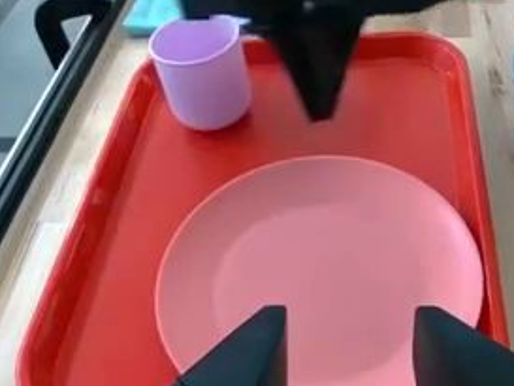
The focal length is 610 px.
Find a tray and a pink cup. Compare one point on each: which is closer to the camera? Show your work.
Tray: pixel (96, 368), depth ≈ 45.7 cm
Pink cup: pixel (196, 51), depth ≈ 61.7 cm
Depths: 45.7 < 61.7
Closer: tray
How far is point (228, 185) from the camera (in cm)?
53.9
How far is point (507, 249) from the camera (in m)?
0.487
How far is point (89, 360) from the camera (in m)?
0.461
